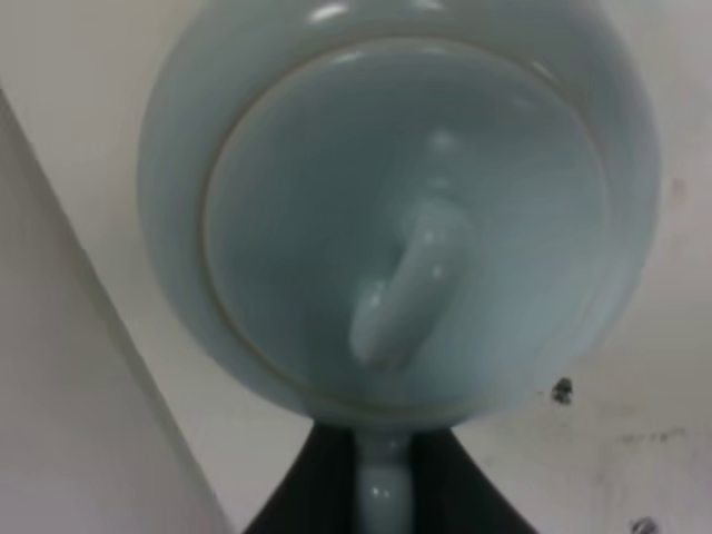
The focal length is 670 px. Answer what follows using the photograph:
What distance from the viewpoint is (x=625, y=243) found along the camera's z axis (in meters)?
0.227

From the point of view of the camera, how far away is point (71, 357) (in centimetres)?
33.7

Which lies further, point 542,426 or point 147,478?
point 147,478

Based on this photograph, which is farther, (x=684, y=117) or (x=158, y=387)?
(x=158, y=387)

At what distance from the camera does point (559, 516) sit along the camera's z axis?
288mm

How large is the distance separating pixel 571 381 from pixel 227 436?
0.169 meters

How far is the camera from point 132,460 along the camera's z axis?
0.350 metres

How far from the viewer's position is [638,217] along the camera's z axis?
22.5cm

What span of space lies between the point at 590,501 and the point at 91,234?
249 millimetres

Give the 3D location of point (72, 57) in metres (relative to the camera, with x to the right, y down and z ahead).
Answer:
(-0.117, -0.086, 0.284)

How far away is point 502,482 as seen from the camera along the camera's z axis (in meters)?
0.293

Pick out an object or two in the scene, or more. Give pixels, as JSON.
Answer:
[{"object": "teapot", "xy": [389, 210]}]

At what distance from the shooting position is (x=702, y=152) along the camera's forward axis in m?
0.213

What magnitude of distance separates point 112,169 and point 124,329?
82mm

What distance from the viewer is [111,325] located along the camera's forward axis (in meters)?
0.337

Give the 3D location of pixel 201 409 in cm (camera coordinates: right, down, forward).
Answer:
(-7.5, 7.2, 33.6)

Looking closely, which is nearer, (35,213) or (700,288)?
(700,288)

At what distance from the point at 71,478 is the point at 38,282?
99mm
